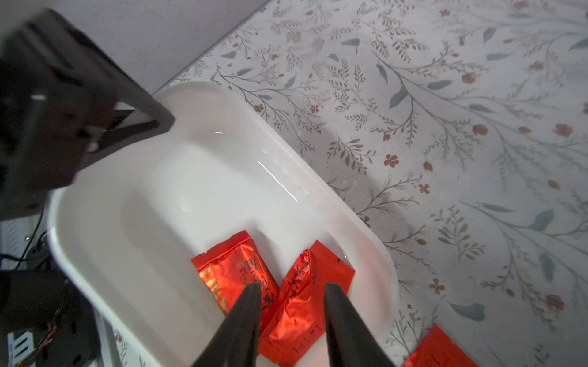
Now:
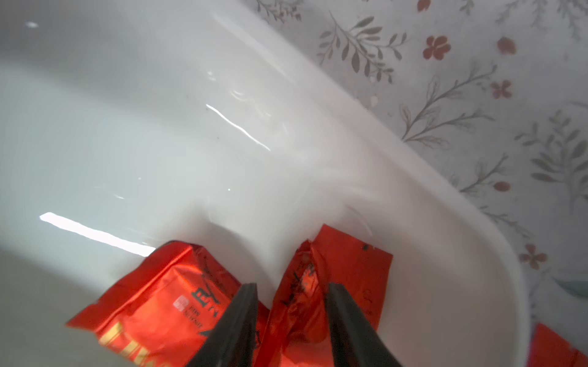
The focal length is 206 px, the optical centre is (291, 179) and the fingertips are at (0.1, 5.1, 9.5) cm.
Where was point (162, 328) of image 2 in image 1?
[228, 276]
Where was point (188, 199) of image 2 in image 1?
[247, 215]
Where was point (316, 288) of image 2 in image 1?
[308, 276]
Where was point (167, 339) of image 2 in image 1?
[229, 282]
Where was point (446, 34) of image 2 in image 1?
[397, 154]
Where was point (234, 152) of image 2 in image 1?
[273, 197]
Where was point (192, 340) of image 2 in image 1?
[240, 286]
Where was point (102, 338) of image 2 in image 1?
[200, 273]
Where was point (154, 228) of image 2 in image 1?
[228, 226]
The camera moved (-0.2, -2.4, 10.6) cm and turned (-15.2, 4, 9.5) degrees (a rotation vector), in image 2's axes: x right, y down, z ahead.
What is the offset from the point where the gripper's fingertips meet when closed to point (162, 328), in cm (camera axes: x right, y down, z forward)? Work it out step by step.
In image 1: (228, 276)
Lens distortion: small
Without the rotation = (228, 276) rotated by (15.2, -4, -9.5) degrees = (230, 226)
Parallax in y = 226 - 328 = -102 px
Pixels from centre = 226 - 179 = 47 px
Depth = (focal length × move down - pixels from centre × move ahead) / parallax = (206 × (-2.4) - 47 × 10.6) / (-102) = (-494.4 - 498.2) / (-102) = -992.6 / (-102) = 9.7 cm
Right of the camera ≈ -6.1 cm
Down from the camera ≈ 6.6 cm
From the fingertips = (right, down, depth) - fingertips = (-6.1, 6.6, 9.7) - (0.1, 5.1, 9.5) = (-6.2, 1.5, 0.2) cm
Would the fingertips close on that exact spot? no
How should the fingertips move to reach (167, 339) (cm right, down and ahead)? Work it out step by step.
In image 1: (229, 282)
Lens distortion: small
Without the rotation = (229, 282) rotated by (15.2, -4, -9.5) degrees = (232, 231)
Parallax in y = 231 - 339 = -108 px
Pixels from centre = 231 - 179 = 52 px
Depth = (focal length × move down - pixels from centre × move ahead) / parallax = (206 × (-2.4) - 52 × 10.6) / (-108) = (-494.4 - 551.2) / (-108) = -1045.6 / (-108) = 9.7 cm
Right of the camera ≈ -5.8 cm
Down from the camera ≈ 7.1 cm
From the fingertips = (right, down, depth) - fingertips = (-5.8, 7.1, 9.7) - (0.1, 5.1, 9.5) = (-5.9, 2.0, 0.2) cm
Would the fingertips close on that exact spot? no
